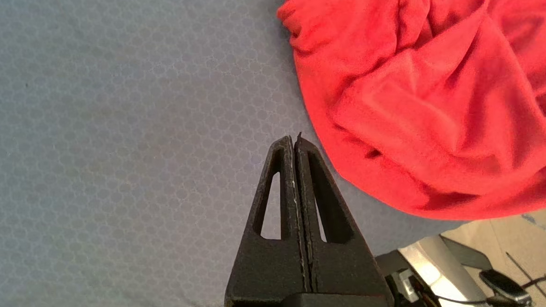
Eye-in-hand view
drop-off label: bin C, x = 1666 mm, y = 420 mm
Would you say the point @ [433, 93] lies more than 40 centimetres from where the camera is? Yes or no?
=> no
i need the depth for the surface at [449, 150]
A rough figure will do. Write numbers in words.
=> twenty centimetres
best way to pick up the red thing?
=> Pinch a raised fold between the fingers and lift slowly so it doesn't slip or snag.
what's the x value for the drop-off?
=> The x value for the drop-off is 1666 mm.
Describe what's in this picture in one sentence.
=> A closed black gripper points over a grey patterned surface with a crumpled red cloth on it, and some metal parts and cables are visible past the edge.
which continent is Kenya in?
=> Kenya is in Africa.
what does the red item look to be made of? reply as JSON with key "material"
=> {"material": "fabric"}
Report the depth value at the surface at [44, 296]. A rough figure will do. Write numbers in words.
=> nineteen centimetres
